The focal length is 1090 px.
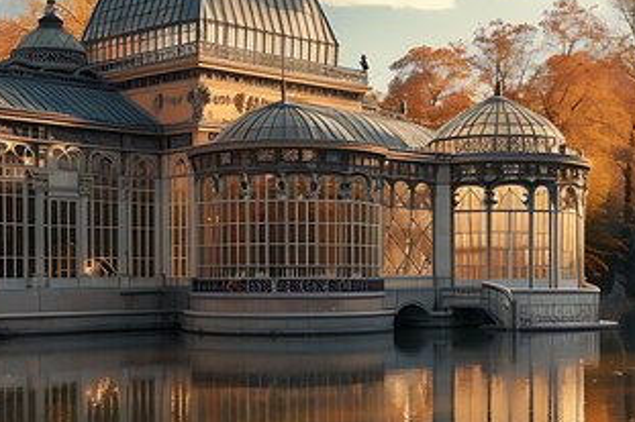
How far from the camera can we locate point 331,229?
3664 cm

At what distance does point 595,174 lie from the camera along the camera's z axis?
55.7m

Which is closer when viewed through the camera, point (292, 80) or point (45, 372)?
point (45, 372)

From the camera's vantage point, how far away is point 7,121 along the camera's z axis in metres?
35.9

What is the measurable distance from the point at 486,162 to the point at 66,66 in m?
17.1

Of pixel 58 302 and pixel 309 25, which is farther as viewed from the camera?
pixel 309 25

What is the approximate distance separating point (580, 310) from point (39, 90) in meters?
21.0

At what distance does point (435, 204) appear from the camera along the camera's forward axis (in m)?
41.6

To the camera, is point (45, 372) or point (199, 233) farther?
point (199, 233)

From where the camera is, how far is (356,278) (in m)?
35.8

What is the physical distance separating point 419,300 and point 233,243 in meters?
7.51

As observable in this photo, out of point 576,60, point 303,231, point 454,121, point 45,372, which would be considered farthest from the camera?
point 576,60

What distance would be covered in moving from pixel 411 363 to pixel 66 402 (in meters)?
9.76

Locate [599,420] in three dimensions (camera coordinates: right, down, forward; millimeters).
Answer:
(4331, 3230, 16431)

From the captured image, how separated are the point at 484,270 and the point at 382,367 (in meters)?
16.7

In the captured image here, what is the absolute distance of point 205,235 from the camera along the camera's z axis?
124 ft

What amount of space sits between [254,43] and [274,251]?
11.7 metres

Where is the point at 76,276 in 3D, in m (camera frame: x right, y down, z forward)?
(-8.25, 2.25, 37.48)

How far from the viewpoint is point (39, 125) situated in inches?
1456

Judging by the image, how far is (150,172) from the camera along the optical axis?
133 feet

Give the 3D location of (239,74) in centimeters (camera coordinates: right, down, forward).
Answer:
(-296, -523, 4205)

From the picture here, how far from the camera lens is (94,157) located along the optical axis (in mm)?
38888

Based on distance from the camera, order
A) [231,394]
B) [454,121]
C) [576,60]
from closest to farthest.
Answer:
[231,394]
[454,121]
[576,60]
